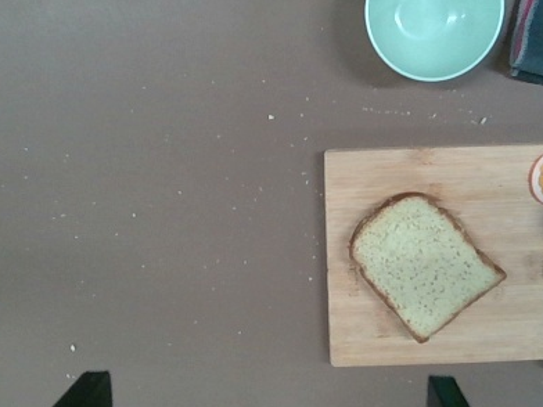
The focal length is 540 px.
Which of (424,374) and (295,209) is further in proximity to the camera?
(424,374)

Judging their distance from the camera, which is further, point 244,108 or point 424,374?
point 424,374

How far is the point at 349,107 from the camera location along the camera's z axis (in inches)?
20.78

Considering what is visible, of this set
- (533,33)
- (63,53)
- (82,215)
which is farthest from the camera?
(82,215)

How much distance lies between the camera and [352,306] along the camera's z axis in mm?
567

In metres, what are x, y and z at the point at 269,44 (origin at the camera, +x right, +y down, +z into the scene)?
(-0.002, -0.154, 0.519)

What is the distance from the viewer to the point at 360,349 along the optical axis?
0.579m

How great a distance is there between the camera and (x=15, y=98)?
0.552m

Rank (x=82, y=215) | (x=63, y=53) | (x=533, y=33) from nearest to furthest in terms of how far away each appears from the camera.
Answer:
(x=533, y=33) → (x=63, y=53) → (x=82, y=215)

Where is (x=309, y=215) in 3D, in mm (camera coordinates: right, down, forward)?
(40, 12, 559)

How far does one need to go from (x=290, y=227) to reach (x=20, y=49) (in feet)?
1.053

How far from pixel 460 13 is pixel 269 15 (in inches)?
7.06

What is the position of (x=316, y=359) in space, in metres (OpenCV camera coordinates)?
(0.051, 0.174, 0.601)

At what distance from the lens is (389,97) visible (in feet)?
1.714

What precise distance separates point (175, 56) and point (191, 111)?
0.183 feet

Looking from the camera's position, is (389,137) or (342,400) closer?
(389,137)

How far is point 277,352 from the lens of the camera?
602 mm

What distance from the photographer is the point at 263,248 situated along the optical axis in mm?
572

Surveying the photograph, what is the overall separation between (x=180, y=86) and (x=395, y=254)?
0.271 m

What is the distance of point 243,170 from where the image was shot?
0.553 m

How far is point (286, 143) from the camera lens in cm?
54.2

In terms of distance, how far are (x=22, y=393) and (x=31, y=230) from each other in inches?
7.87

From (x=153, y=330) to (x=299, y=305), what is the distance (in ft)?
0.544
